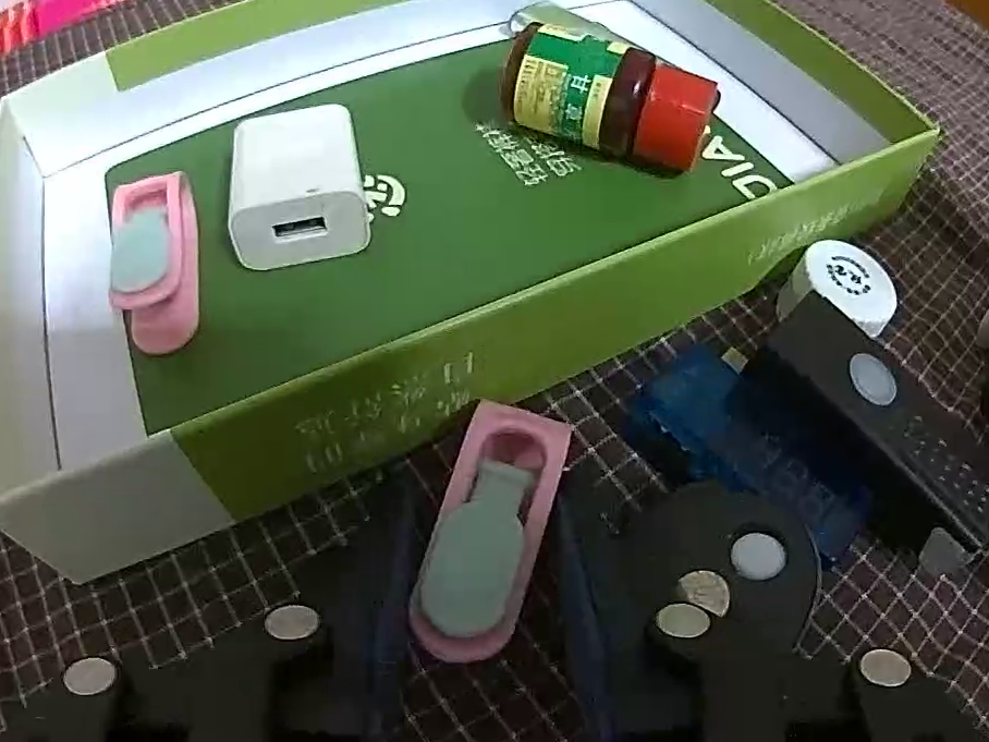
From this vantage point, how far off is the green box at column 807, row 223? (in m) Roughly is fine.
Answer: The depth is 0.14 m.
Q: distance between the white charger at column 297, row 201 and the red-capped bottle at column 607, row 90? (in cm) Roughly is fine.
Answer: They're about 8 cm apart.
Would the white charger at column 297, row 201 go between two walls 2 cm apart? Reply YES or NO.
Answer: NO
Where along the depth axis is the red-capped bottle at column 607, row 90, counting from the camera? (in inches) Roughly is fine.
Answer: Approximately 6 in.
